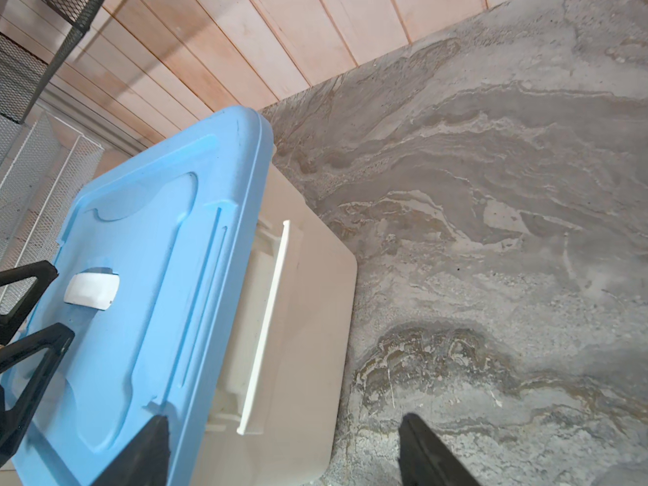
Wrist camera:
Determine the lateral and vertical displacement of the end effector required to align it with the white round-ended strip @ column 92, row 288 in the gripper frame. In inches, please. 5.5 left; 2.0 down
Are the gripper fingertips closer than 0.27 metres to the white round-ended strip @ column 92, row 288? Yes
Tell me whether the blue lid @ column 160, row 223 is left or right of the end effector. left
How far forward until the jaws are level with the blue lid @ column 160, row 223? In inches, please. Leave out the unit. 5.4
